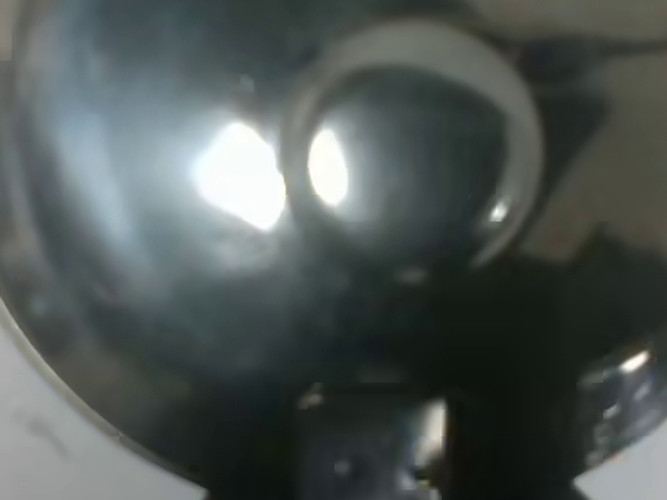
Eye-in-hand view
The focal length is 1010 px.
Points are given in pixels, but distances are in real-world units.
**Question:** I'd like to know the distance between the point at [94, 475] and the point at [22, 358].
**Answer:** roughly 0.039 m

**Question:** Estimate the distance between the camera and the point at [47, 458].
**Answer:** roughly 0.284 m

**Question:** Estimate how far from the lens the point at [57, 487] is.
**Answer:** roughly 0.285 m

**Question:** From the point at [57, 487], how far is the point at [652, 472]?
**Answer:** roughly 0.169 m

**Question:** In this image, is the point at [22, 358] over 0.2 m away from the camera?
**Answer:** yes

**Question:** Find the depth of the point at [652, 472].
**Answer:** roughly 0.299 m

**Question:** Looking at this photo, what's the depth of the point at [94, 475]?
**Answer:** roughly 0.286 m

